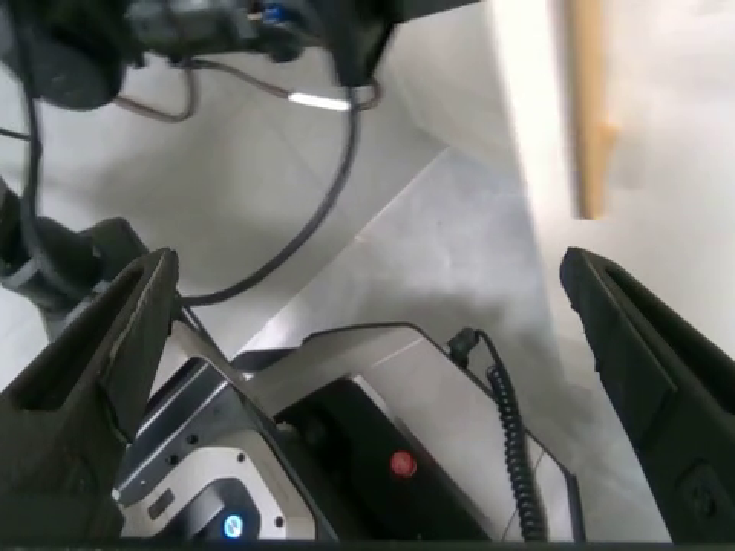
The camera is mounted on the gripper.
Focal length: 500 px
Input: Where along the depth axis is point (378,193), counting from the camera, in cm? Roughly is fine.
Output: 95
Input: Which one's further back, point (527,316) or point (326,496)?
Output: point (527,316)
Input: what depth is point (291,155) at
Use cm. Roughly is fine.
Output: 79
